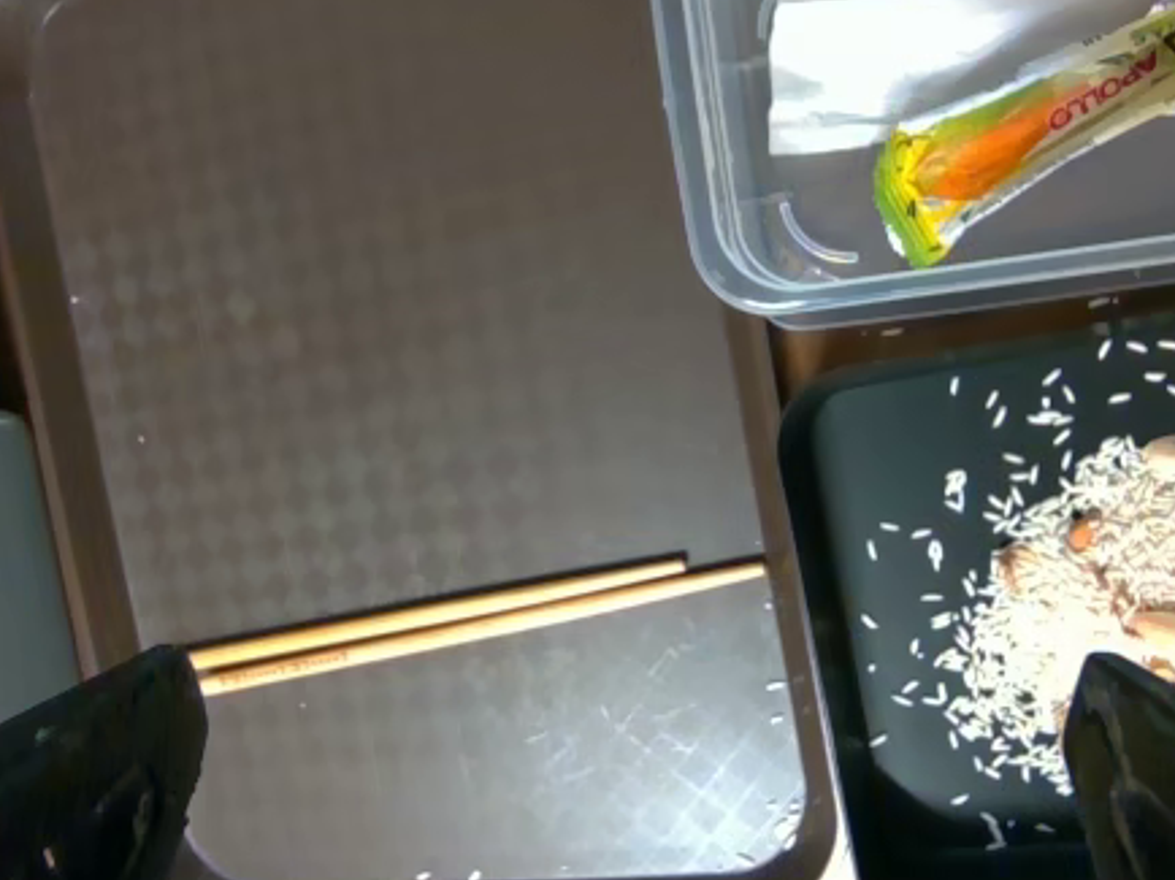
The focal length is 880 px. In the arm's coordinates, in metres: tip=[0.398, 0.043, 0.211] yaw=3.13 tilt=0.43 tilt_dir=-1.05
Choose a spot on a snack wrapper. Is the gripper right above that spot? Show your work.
Snack wrapper: at (965, 155)
Going straight down, the gripper lands at: (766, 476)
Offset right in the picture ≈ 0.058 m
Offset up in the picture ≈ 0.101 m
Picture right, in the arm's axes = (cos(yaw), sin(yaw)) = (cos(3.13), sin(3.13)) = (-1.000, 0.012)
Picture up, in the arm's axes = (-sin(yaw), cos(yaw)) = (-0.012, -1.000)
Move = offset right × picture right + offset up × picture up = 0.058 × (-1.000, 0.012) + 0.101 × (-0.012, -1.000) = (-0.059, -0.100) m
Target = tip + move = (0.398, 0.043) + (-0.059, -0.100) = (0.339, -0.057) m
Length of the move = √((-0.059)² + (-0.100)²) = 0.116 m
Lined up (within 0.02 m)? 0.116 ≥ 0.02, so no
